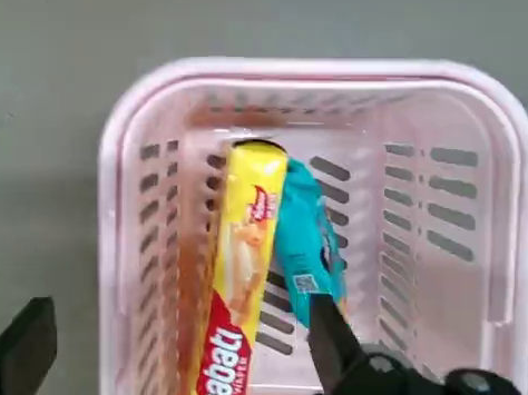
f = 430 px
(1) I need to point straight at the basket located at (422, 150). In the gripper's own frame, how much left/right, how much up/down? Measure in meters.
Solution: right 0.140 and up 0.040
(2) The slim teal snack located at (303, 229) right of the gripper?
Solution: yes
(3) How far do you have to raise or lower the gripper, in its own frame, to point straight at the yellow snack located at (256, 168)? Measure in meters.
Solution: up 0.031
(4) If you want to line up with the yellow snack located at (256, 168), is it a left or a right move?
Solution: right
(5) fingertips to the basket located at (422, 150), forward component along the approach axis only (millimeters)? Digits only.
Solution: 116
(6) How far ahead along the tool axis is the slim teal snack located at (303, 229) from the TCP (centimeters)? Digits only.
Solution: 14.3
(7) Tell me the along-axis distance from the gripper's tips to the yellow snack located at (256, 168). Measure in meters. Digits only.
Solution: 0.101
